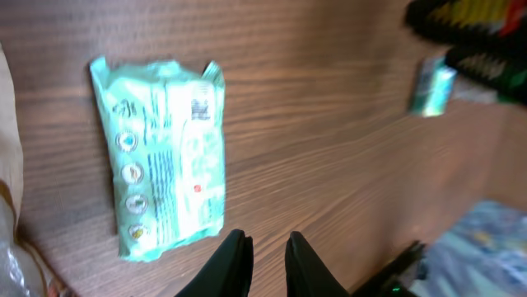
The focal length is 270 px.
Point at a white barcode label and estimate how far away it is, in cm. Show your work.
Location: (202, 103)
Opposite edges: (202, 82), (202, 120)
Size in the image = 120 - 82 = 38 px
Actual size ~ 2.5 cm
Depth = focal length * actual size / size in the image = 270 * 2.5 / 38 = 17.8 cm
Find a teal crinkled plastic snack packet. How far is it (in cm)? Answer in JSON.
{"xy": [160, 101], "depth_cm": 16.0}
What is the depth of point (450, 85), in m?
0.376
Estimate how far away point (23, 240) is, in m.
0.151
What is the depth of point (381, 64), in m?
0.314
